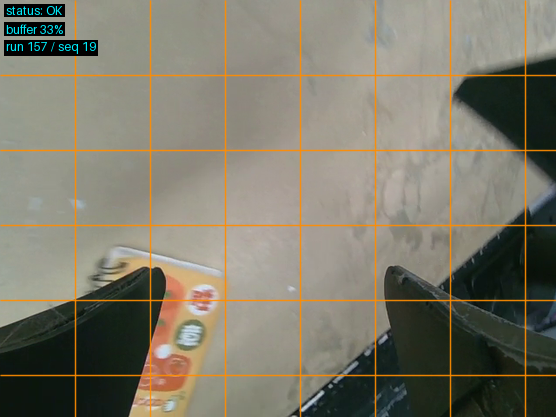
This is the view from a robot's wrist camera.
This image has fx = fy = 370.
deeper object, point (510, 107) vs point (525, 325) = point (525, 325)
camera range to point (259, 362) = 29.3 cm
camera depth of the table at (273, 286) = 29.3 cm
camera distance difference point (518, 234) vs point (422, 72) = 7.5 cm
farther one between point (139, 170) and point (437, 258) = point (437, 258)
